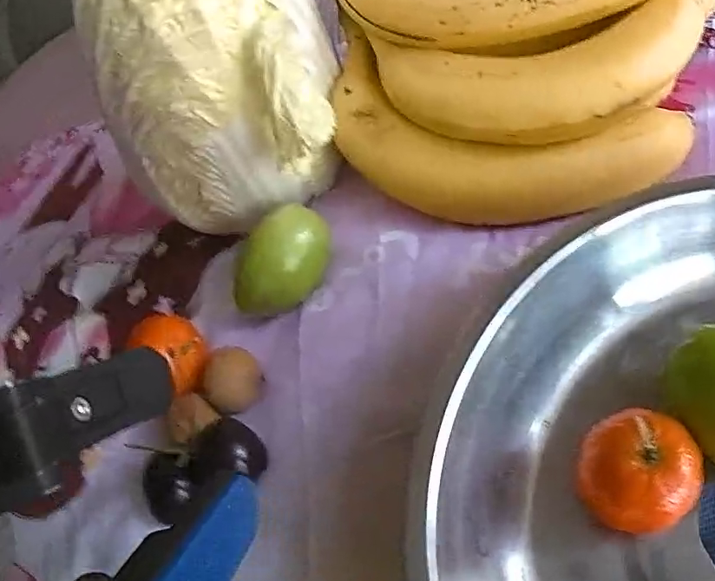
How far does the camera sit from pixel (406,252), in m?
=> 0.231m
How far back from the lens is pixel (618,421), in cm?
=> 13.5cm
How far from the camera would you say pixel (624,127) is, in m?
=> 0.204m
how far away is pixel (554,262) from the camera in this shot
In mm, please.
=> 167mm
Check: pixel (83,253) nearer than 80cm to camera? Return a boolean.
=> True
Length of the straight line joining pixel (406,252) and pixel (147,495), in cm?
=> 15.2cm
